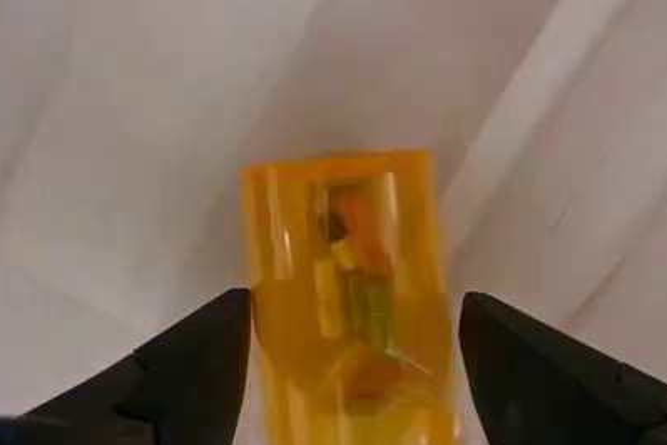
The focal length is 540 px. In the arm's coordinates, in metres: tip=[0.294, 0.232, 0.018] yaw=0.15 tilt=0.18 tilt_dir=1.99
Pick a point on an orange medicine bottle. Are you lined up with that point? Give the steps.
Orange medicine bottle: pixel (353, 312)
Spot straight below the gripper: (359, 319)
Error right in the image ≈ -0.001 m
Error up in the image ≈ 0.004 m
Image right, in the arm's axes = (cos(yaw), sin(yaw)) = (cos(0.15), sin(0.15)) = (0.989, 0.149)
Image up, in the arm's axes = (-sin(yaw), cos(yaw)) = (-0.149, 0.989)
Move = error right × image right + error up × image up = -0.001 × (0.989, 0.149) + 0.004 × (-0.149, 0.989) = (-0.002, 0.004) m
Target = tip + move = (0.294, 0.232) + (-0.002, 0.004) = (0.292, 0.236) m
Distance to move = √((-0.002)² + 0.004²) = 0.004 m
Lined up (within 0.02 m)? 0.004 < 0.02, so yes
